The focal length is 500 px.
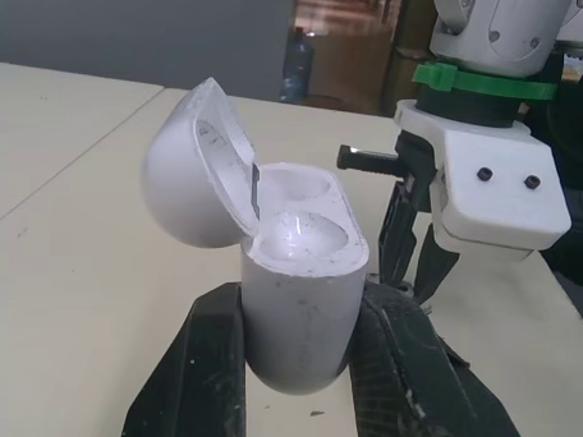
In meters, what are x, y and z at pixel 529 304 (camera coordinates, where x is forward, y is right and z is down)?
(0.330, 0.152, 0.056)

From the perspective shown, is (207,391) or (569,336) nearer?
(207,391)

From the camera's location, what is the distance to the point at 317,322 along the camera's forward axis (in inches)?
2.98

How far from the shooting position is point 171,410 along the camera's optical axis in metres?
0.06

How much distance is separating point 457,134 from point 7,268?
0.25m

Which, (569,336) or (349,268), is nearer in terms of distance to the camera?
(349,268)

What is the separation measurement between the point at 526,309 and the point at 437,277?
0.316 feet

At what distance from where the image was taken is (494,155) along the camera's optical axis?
0.22m

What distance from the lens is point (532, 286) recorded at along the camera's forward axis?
0.35 meters

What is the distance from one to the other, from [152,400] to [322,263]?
3.0 centimetres

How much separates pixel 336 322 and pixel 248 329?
15mm

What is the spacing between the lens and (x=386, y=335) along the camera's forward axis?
0.239 feet

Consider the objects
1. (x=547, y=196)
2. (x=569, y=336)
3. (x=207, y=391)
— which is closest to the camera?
(x=207, y=391)

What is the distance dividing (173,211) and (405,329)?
0.125 ft

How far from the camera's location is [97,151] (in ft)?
1.43

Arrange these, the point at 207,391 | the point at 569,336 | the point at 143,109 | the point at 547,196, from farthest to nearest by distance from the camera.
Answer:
the point at 143,109 > the point at 569,336 > the point at 547,196 > the point at 207,391

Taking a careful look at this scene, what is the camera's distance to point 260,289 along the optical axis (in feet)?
0.25

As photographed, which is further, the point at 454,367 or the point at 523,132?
the point at 523,132

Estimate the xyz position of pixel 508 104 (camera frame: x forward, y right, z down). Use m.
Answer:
(0.242, 0.099, -0.052)

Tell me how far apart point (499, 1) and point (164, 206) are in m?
0.20

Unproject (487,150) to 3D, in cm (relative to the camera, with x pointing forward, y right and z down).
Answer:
(21.7, 8.1, -2.8)

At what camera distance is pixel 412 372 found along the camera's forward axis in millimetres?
65

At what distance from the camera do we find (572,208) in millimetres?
239
